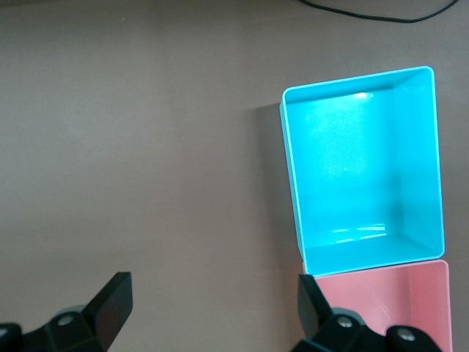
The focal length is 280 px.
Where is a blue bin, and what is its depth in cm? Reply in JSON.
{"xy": [360, 135], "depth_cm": 54.9}
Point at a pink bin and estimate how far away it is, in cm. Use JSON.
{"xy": [407, 293], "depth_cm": 58.9}
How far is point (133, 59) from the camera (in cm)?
53.5
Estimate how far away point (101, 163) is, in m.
0.559
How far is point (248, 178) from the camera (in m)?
0.561
